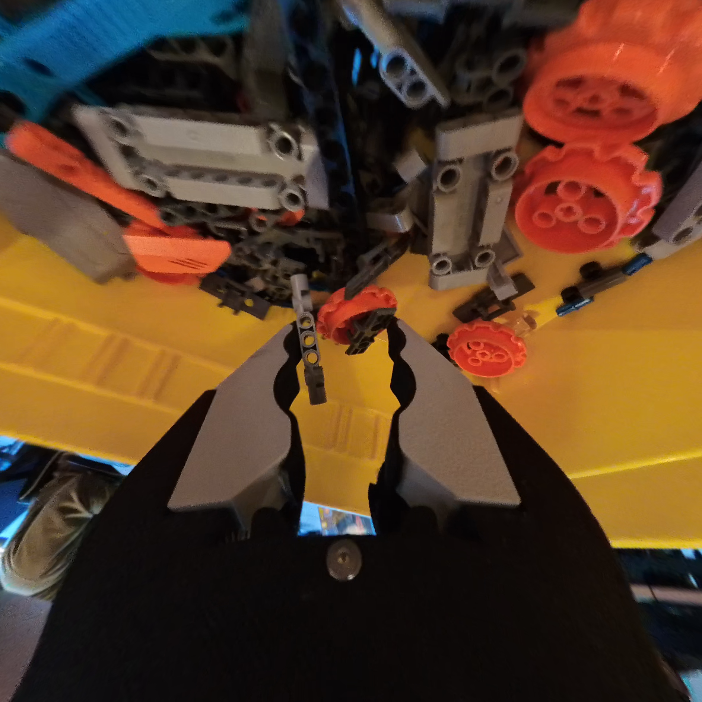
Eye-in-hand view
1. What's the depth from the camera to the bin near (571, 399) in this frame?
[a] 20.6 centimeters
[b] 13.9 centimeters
[b] 13.9 centimeters
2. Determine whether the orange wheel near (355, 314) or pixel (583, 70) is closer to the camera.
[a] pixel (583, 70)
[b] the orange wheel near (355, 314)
[a] pixel (583, 70)
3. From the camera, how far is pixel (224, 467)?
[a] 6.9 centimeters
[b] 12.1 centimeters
[a] 6.9 centimeters
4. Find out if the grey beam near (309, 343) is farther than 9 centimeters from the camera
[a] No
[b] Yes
[b] Yes
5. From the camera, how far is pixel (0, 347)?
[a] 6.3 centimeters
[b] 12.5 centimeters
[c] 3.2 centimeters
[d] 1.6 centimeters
[b] 12.5 centimeters
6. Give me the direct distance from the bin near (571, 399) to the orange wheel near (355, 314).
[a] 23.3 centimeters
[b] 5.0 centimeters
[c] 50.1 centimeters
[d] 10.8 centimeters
[d] 10.8 centimeters
